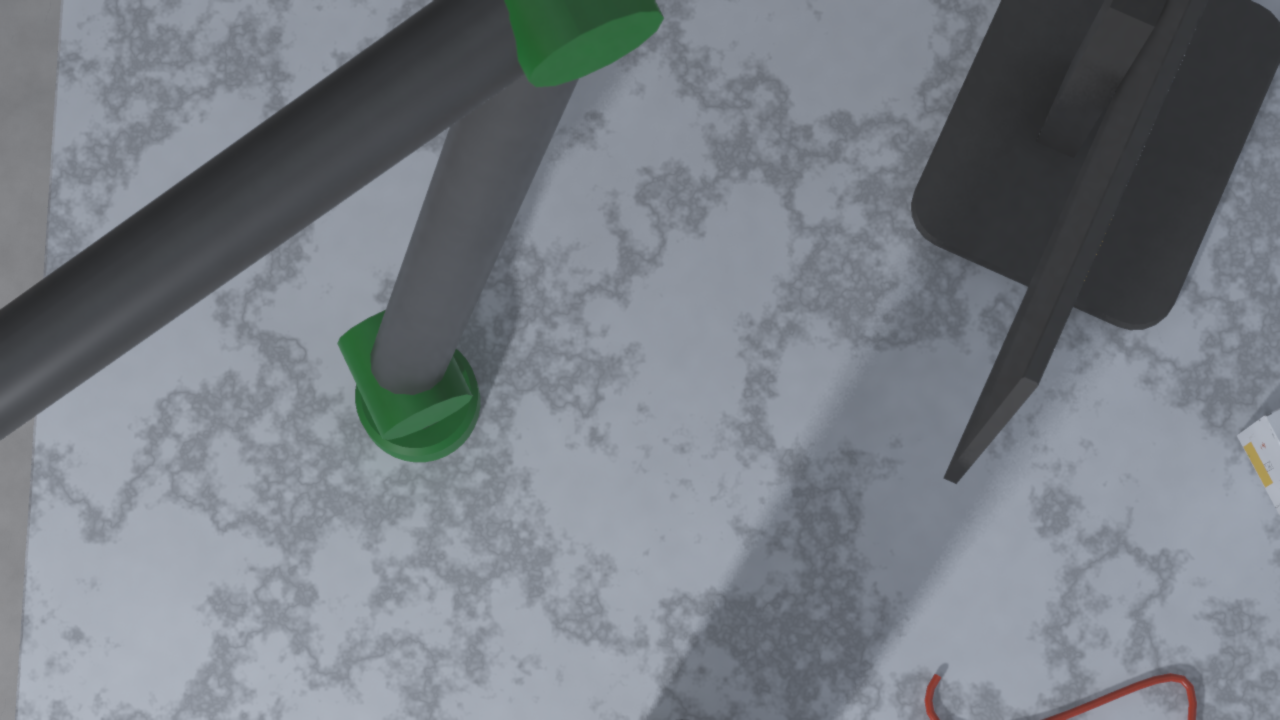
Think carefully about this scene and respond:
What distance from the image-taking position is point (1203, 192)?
1.700m

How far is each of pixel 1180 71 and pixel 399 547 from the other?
1.815 ft

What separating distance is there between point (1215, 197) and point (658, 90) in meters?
0.343

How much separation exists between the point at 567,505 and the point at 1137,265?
1.217 ft

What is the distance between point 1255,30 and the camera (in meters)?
1.718

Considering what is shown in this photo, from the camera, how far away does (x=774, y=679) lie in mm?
1657

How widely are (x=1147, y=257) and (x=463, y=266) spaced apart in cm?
54.1

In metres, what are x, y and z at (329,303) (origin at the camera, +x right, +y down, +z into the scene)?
(-0.187, -0.034, 1.697)

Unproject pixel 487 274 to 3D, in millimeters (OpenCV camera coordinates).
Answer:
(-73, -41, 1354)

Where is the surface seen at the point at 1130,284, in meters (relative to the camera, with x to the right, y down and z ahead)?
(0.294, -0.045, 1.690)

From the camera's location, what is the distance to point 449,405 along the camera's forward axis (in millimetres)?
1565

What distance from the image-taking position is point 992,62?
5.623ft

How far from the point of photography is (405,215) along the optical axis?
170.7 cm

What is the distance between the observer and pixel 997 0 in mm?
1731

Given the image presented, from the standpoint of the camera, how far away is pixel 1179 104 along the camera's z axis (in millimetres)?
1710

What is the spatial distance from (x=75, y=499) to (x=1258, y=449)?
699mm

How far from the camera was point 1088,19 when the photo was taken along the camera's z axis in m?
1.719

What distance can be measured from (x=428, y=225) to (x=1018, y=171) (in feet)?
1.723
